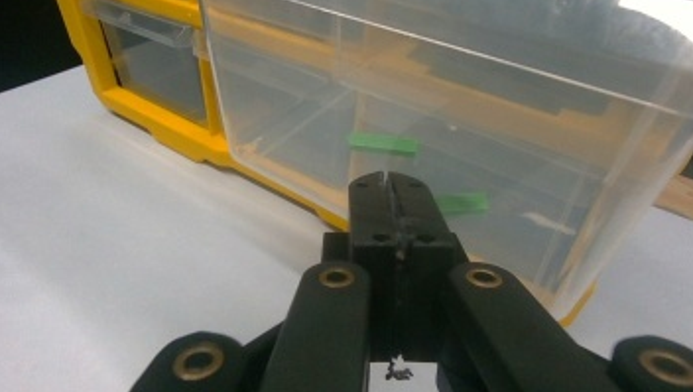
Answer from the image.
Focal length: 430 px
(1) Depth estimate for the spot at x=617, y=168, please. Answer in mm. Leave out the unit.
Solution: 84
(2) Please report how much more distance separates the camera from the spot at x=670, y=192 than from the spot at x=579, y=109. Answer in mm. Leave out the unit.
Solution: 290
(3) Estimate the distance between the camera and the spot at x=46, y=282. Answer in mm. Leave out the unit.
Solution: 242
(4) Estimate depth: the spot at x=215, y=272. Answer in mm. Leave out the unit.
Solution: 255
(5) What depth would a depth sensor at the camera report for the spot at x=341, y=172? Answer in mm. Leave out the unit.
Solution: 155
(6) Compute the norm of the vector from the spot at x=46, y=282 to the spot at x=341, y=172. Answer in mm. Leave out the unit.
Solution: 200
